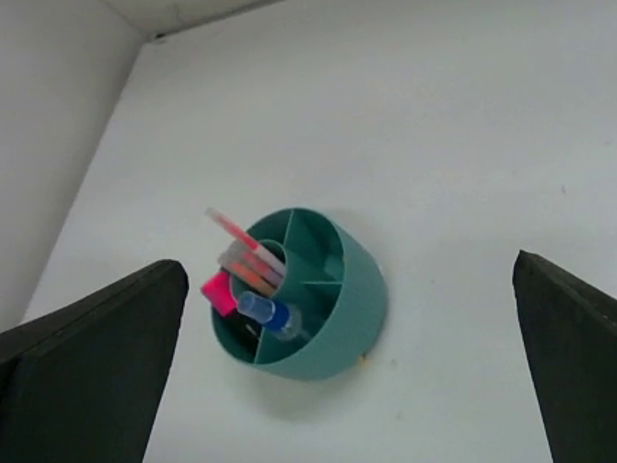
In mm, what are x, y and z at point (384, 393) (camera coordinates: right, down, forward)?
(69, 145, 520)

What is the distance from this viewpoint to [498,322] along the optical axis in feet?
1.591

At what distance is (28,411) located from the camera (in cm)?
8.8

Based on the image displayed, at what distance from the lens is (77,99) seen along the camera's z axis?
1019 millimetres

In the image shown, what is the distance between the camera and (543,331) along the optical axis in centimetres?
12.3

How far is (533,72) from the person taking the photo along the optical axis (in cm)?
56.9

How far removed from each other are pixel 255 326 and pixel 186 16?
707 mm

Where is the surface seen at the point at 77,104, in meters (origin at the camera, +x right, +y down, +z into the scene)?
(-0.395, -0.220, 1.019)

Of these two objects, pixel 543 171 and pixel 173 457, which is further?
pixel 173 457

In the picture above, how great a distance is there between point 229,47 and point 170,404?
1.787ft

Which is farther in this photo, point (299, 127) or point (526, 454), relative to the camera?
point (299, 127)

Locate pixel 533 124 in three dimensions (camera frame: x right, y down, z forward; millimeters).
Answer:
(222, -105, 544)

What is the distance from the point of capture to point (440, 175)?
58.2 cm

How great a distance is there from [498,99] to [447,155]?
7.9 cm

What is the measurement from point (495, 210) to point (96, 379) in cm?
47.4

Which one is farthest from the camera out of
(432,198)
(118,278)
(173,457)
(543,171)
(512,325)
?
(118,278)

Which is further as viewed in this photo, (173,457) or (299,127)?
(299,127)

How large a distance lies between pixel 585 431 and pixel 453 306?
1.395 ft

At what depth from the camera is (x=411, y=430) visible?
49.2 cm

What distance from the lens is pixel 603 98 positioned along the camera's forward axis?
0.512 metres

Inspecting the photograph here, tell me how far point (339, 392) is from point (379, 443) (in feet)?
0.205

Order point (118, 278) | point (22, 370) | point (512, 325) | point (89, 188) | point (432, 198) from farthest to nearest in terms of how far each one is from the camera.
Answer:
point (89, 188), point (118, 278), point (432, 198), point (512, 325), point (22, 370)

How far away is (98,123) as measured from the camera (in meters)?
1.047
